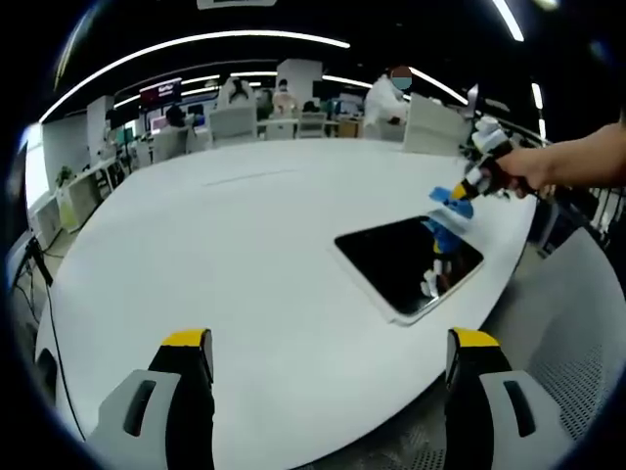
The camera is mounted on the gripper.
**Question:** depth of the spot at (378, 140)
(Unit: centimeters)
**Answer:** 140.3 centimeters.

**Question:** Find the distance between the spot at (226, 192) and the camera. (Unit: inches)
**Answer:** 17.6 inches.

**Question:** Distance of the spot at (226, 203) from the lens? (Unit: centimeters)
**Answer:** 39.9 centimeters.

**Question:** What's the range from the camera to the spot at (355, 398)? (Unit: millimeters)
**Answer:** 133 millimeters.

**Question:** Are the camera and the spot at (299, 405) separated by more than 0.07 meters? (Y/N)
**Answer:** Y.

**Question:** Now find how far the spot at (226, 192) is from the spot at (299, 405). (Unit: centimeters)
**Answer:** 45.5 centimeters.

